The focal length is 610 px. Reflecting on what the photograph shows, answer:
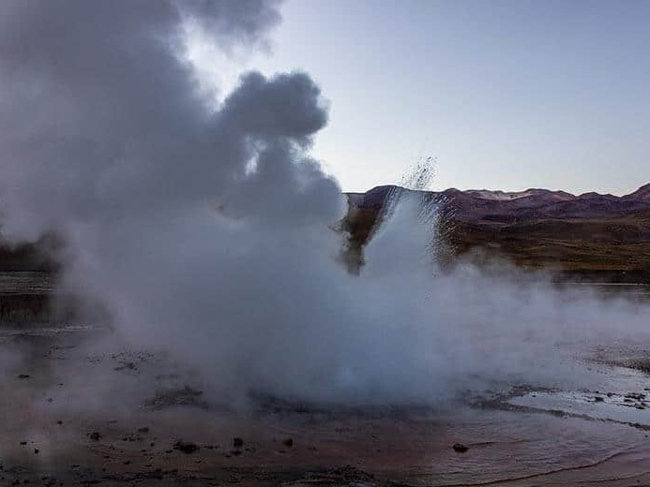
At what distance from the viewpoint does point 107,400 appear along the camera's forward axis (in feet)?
48.4

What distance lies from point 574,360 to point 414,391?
9.69 meters

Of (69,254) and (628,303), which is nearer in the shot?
(69,254)

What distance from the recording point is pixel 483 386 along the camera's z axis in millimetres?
17356

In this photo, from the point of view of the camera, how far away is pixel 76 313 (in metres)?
31.5

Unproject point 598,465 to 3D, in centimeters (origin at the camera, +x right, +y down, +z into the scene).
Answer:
(523, 426, 1168)

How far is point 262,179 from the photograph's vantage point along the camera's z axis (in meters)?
17.0

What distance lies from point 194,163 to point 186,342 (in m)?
5.47

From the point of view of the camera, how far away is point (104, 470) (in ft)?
33.9

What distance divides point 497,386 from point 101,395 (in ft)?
35.2

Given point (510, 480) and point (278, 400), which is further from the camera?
point (278, 400)

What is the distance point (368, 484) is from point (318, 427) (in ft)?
9.95

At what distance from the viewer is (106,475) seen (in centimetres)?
1012

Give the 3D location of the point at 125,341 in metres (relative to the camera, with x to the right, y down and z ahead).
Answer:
(-7.55, 3.70, 23.10)

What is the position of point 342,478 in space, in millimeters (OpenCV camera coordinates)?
(303, 3998, 10406)

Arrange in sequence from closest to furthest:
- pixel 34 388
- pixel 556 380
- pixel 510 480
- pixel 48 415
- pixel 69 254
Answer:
pixel 510 480 → pixel 48 415 → pixel 34 388 → pixel 556 380 → pixel 69 254

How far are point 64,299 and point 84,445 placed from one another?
83.3 ft

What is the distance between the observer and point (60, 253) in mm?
47046

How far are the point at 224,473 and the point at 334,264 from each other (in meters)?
8.17

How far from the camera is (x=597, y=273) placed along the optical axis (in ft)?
207

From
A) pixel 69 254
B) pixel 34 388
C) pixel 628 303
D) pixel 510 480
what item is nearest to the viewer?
pixel 510 480

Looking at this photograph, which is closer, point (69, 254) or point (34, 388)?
point (34, 388)

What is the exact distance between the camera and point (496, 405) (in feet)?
50.9
